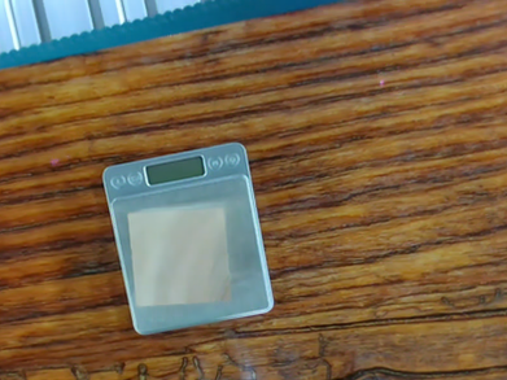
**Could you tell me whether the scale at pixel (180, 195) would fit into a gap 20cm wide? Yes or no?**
Yes.

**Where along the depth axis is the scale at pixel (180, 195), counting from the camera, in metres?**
Approximately 0.423m.

